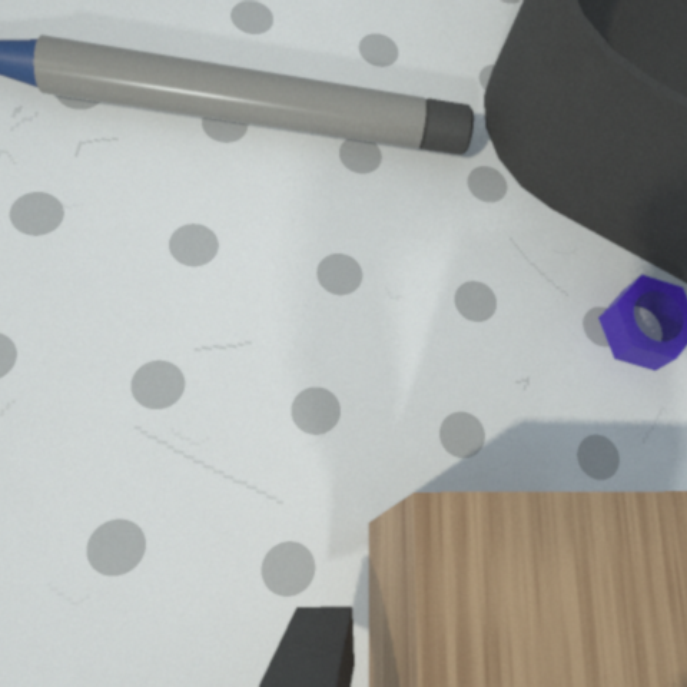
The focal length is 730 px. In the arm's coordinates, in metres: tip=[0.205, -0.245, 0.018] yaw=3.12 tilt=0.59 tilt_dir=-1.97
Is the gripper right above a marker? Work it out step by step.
Marker: at (218, 90)
Where the gripper would land: (497, 628)
Error right in the picture ≈ -0.064 m
Error up in the picture ≈ 0.115 m
Picture right, in the arm's axes = (cos(yaw), sin(yaw)) = (cos(3.12), sin(3.12)) = (-1.000, 0.022)
Picture up, in the arm's axes = (-sin(yaw), cos(yaw)) = (-0.022, -1.000)
Move = error right * picture right + error up * picture up = -0.064 * (-1.000, 0.022) + 0.115 * (-0.022, -1.000) = (0.061, -0.116) m
New position = tip + move = (0.205, -0.245) + (0.061, -0.116) = (0.266, -0.361) m
Distance to move = sqrt(0.061^2 + (-0.116)^2) = 0.131 m
Lined up (within 0.02 m)? 0.131 >= 0.02, so no
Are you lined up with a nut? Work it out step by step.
Nut: at (664, 312)
Where the gripper would land: (497, 628)
Error right in the picture ≈ 0.045 m
Error up in the picture ≈ 0.073 m
Picture right, in the arm's axes = (cos(yaw), sin(yaw)) = (cos(3.12), sin(3.12)) = (-1.000, 0.022)
Picture up, in the arm's axes = (-sin(yaw), cos(yaw)) = (-0.022, -1.000)
Move = error right * picture right + error up * picture up = 0.045 * (-1.000, 0.022) + 0.073 * (-0.022, -1.000) = (-0.047, -0.072) m
New position = tip + move = (0.205, -0.245) + (-0.047, -0.072) = (0.158, -0.317) m
Distance to move = sqrt((-0.047)^2 + (-0.072)^2) = 0.086 m
Lined up (within 0.02 m)? 0.086 >= 0.02, so no
